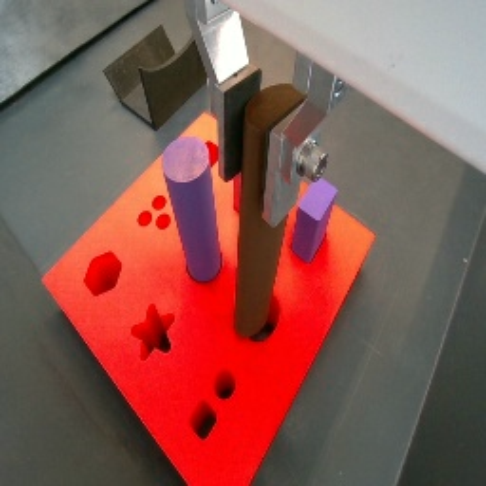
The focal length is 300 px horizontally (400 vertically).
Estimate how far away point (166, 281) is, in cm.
27.5
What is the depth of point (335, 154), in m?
0.41
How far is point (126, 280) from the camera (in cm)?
27.6
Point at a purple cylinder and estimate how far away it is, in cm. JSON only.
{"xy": [186, 168], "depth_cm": 19.5}
